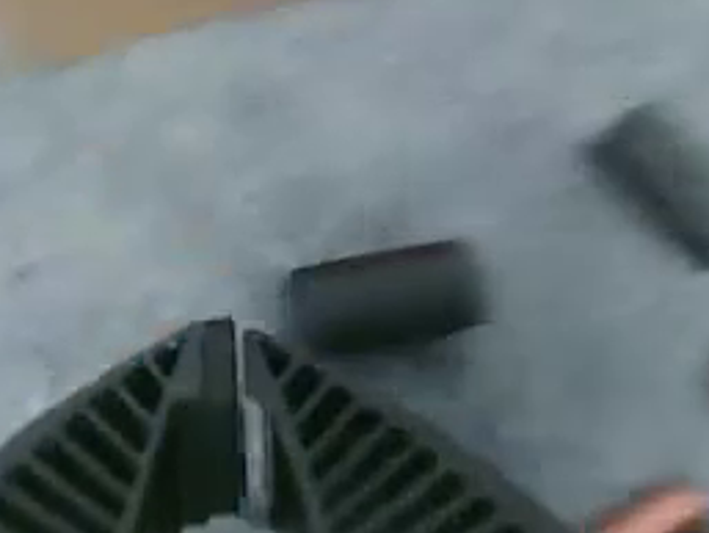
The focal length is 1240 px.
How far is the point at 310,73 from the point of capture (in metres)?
0.27

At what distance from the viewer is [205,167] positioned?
0.25m

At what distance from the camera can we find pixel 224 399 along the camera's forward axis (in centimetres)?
11.8

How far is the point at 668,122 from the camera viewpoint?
260 mm

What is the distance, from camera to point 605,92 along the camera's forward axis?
10.94 inches

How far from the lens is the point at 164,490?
11.3 centimetres

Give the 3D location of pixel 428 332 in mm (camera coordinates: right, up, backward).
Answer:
(14, -12, -236)

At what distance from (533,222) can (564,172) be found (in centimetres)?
1.5

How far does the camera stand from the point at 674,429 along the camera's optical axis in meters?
0.25

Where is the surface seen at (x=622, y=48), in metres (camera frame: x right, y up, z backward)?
(0.061, 0.050, -0.284)

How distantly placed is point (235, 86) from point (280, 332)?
56 mm

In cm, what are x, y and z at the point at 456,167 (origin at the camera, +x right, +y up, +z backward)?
(2.2, 2.1, -26.4)

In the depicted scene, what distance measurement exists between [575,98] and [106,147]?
10.4 cm

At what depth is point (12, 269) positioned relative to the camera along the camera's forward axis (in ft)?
0.78

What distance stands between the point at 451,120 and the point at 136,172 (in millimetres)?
69

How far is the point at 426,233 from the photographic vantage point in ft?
0.84
